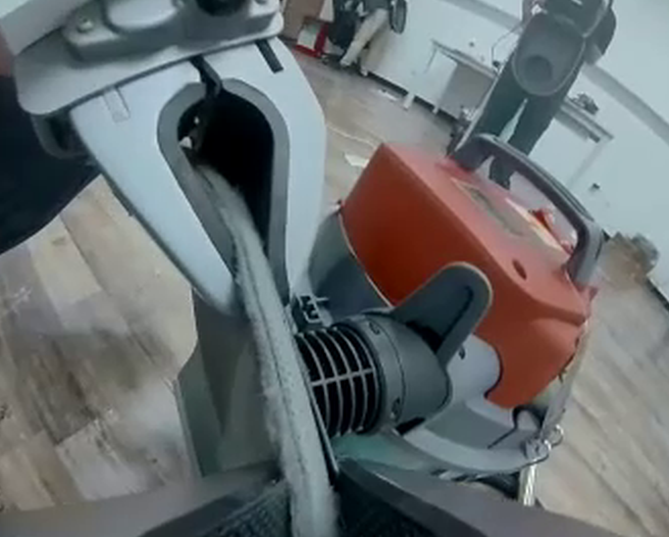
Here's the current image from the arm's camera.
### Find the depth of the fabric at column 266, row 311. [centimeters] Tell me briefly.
10.6 cm, roughly.

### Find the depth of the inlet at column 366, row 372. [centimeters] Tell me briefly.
12.8 cm, roughly.

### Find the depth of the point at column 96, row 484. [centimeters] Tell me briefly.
29.3 cm, roughly.

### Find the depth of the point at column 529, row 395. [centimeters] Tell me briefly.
18.2 cm, roughly.

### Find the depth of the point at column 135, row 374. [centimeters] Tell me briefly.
42.7 cm, roughly.

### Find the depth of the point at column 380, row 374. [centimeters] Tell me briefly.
12.9 cm, roughly.

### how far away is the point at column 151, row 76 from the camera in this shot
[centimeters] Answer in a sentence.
Its depth is about 10.0 cm.

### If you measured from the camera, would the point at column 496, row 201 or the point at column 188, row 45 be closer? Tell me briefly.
The point at column 188, row 45, it seems.

